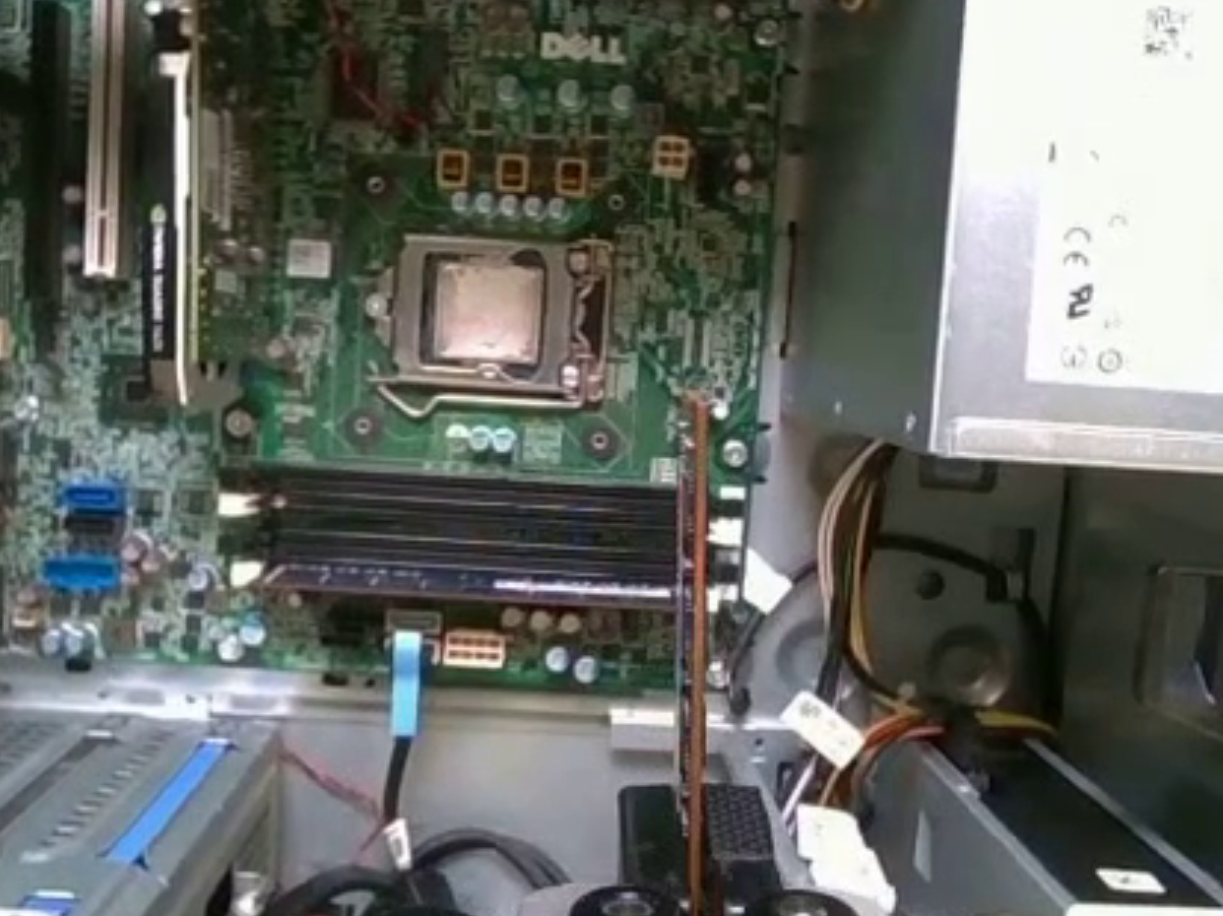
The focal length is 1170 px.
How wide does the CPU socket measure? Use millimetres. 47
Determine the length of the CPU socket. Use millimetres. 72
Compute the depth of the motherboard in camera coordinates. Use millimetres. 369
